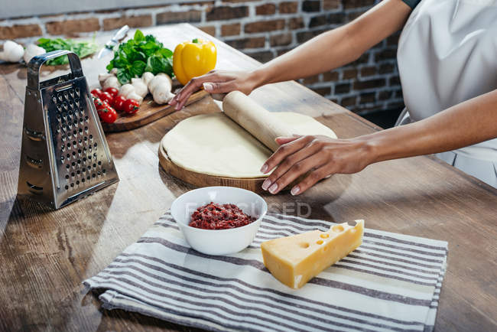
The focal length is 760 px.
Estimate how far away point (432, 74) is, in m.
1.468
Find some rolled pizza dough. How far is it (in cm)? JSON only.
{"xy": [228, 144], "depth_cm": 129.4}
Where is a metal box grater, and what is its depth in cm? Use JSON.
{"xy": [62, 138], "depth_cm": 112.1}
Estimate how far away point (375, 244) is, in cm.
104.1
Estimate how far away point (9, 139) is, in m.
1.366
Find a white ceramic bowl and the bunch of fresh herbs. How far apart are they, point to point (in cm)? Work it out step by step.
White ceramic bowl: pixel (219, 235), depth ≈ 99.7 cm
Bunch of fresh herbs: pixel (141, 58), depth ≈ 161.6 cm
Offset across the image ≈ 37.5 cm
Depth offset = 161.6 − 99.7 = 61.9 cm
Distance = √(offset across the image² + depth offset²) = √(37.5² + 61.9²) = 72.4 cm
